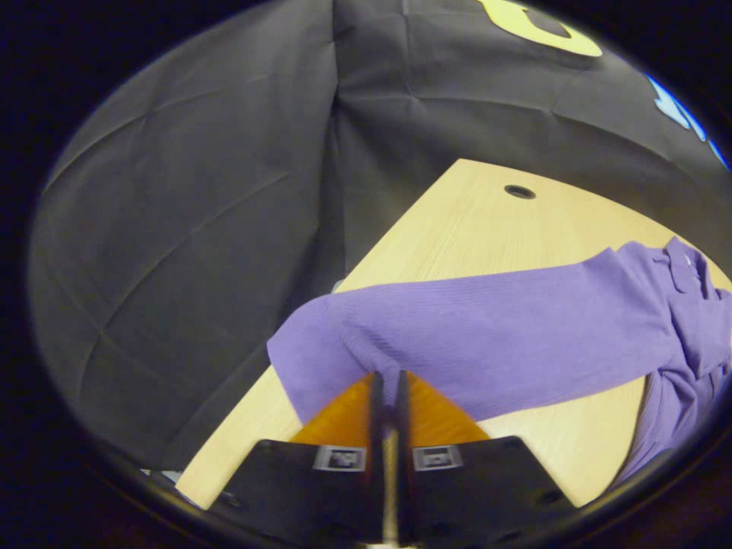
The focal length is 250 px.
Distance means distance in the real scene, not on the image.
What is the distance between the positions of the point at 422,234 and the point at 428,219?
0.043 meters

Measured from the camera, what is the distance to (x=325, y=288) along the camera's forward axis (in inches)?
40.96

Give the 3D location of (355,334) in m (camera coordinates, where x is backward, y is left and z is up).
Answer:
(-0.171, 0.008, -0.049)

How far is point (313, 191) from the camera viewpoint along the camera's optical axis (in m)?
0.780

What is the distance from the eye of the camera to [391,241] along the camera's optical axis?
0.933 feet

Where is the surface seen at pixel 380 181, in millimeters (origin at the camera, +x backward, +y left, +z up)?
(-799, -46, 370)

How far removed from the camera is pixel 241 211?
59.3 cm

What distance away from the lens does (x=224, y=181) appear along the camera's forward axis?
512mm

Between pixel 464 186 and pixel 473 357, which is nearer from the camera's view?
pixel 473 357

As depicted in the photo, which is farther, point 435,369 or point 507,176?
point 507,176

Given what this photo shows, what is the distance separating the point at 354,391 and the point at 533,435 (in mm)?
129

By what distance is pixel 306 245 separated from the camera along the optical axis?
85.7 cm

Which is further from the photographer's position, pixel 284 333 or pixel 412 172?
pixel 412 172

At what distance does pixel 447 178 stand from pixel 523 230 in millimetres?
227

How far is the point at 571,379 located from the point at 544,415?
40mm

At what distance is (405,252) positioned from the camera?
26.7 cm

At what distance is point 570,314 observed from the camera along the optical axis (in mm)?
161

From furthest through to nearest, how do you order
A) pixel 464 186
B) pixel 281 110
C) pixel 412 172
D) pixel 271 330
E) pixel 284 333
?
pixel 271 330, pixel 412 172, pixel 281 110, pixel 464 186, pixel 284 333

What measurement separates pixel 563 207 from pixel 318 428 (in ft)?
1.631

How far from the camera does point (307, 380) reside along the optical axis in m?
0.149

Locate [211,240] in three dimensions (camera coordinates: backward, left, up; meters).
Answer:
(-0.549, 0.412, 0.102)

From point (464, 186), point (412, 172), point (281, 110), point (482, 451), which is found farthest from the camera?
point (412, 172)

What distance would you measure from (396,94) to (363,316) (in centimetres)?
73.6
